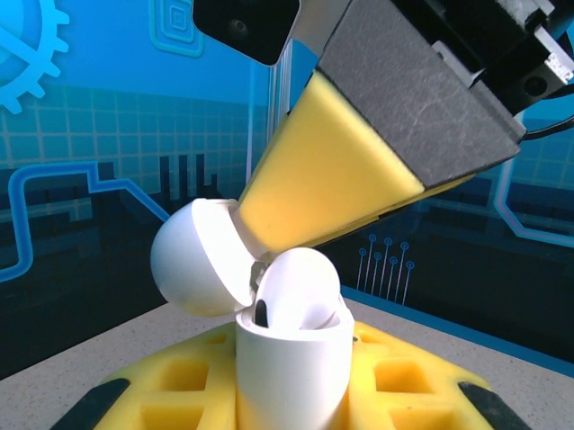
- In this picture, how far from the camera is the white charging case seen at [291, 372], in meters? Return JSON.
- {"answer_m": 0.061}
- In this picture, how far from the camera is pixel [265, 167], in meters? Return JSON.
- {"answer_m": 0.080}
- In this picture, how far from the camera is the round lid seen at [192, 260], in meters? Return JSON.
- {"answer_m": 0.074}
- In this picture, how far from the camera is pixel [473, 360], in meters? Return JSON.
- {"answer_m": 0.591}
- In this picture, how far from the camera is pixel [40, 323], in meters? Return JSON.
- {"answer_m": 0.518}
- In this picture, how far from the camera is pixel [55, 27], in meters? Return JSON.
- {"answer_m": 0.464}
